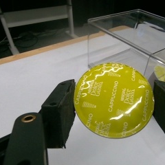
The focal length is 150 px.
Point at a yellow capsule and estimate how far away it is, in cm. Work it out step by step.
Pixel: (113, 99)
Edges: (73, 100), (152, 100)
Size in pixels = 152 - 73 = 79 px
Physical size ≈ 5.0 cm
Depth = focal length · physical size / size in pixels = 150 · 5.0 / 79 = 9.5 cm
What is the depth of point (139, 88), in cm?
9.5
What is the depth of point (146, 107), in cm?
9.2
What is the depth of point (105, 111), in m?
0.090
